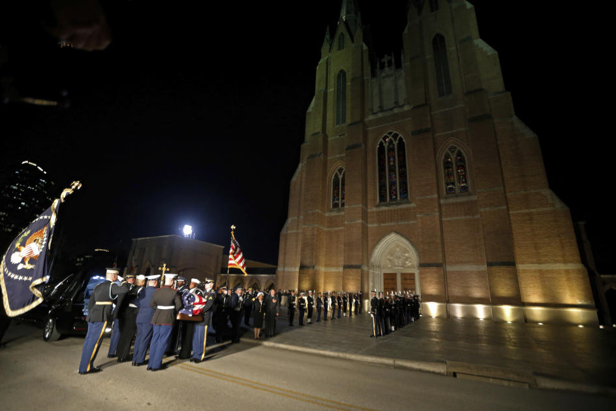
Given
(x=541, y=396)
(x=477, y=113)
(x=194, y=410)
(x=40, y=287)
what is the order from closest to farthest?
1. (x=194, y=410)
2. (x=541, y=396)
3. (x=40, y=287)
4. (x=477, y=113)

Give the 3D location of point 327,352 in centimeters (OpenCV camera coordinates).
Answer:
(52, 379, 660)

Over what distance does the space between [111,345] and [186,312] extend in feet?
5.71

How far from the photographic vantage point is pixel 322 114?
25103mm

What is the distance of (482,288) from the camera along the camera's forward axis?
51.4 feet

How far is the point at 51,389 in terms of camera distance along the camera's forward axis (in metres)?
3.50

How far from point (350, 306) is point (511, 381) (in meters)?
12.0

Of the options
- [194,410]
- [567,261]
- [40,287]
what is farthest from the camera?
[567,261]

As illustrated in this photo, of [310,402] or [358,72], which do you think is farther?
[358,72]

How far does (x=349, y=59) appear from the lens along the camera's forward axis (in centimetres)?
2551

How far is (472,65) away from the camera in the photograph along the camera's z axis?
1933cm

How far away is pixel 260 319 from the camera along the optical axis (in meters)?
8.53

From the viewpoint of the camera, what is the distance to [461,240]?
17.0 meters

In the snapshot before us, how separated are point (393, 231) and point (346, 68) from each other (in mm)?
17029

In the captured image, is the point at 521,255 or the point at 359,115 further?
the point at 359,115

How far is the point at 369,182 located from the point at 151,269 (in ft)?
101

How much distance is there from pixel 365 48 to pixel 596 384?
27611 millimetres

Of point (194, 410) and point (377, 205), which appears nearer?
point (194, 410)

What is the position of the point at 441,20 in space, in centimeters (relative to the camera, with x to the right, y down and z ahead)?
(1138, -1573, 2179)

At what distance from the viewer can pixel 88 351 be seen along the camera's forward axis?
427 centimetres

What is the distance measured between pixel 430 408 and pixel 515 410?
1173mm

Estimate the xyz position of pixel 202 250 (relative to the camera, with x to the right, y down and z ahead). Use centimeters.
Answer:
(-1576, 675, 3825)

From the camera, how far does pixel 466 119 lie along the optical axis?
1899 centimetres
